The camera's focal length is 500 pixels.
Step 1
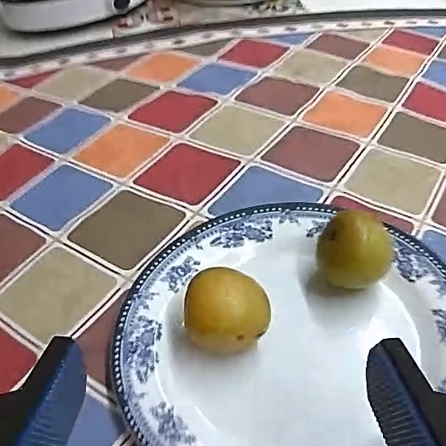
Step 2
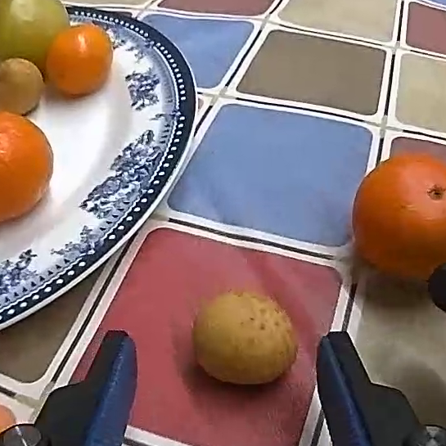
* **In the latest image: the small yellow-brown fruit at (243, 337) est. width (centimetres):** 2.8
